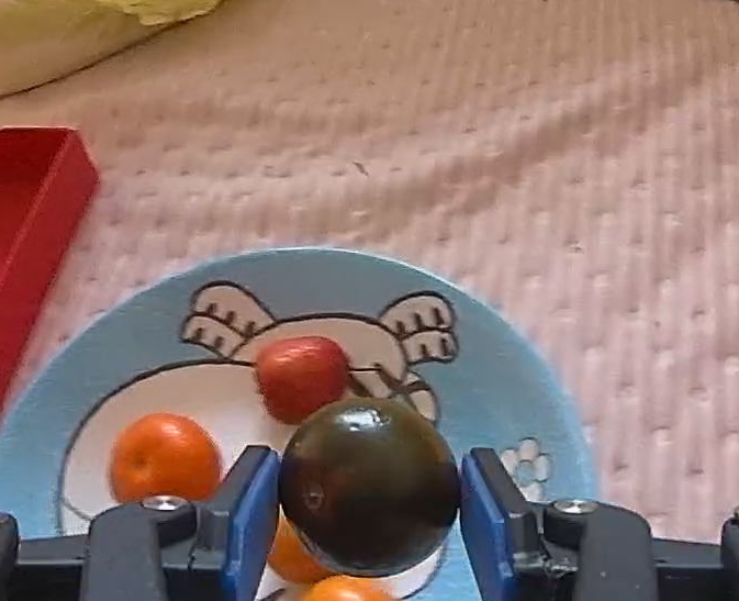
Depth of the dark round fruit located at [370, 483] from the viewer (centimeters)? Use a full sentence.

The distance from the camera to the dark round fruit located at [370, 483] is 13.1 cm.

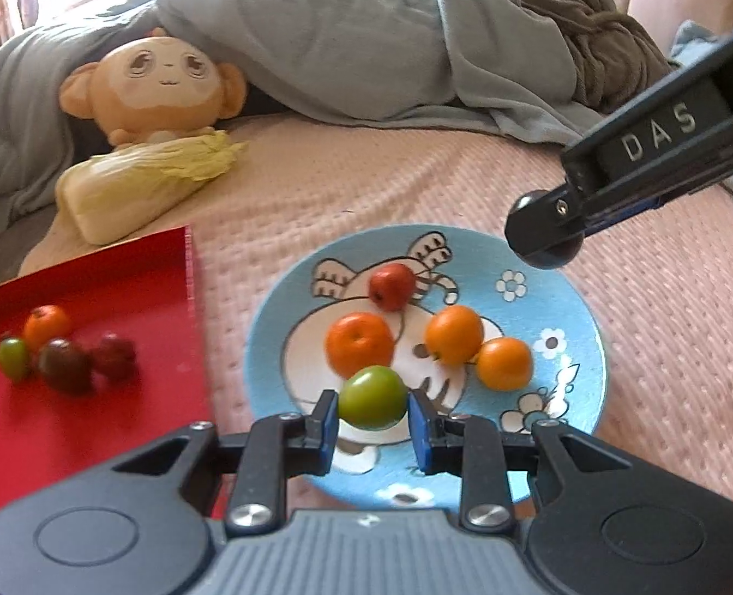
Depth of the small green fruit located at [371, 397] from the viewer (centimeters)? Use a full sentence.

The distance from the camera to the small green fruit located at [371, 397] is 14.5 cm.

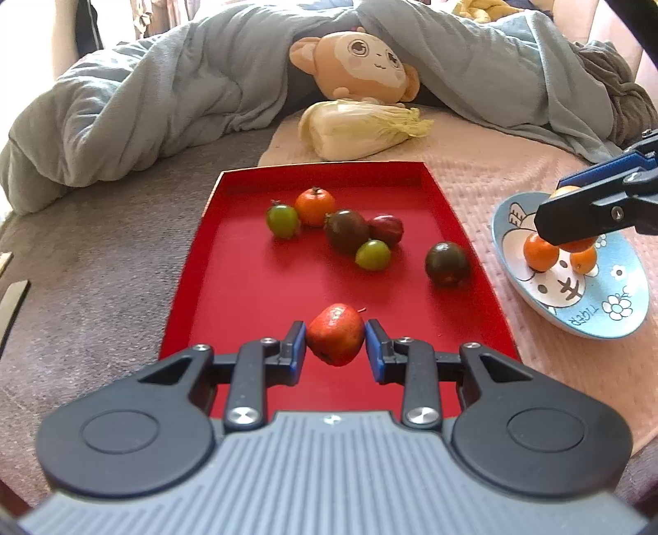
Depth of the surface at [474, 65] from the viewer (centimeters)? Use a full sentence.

The distance from the camera to the surface at [474, 65] is 45.0 cm.

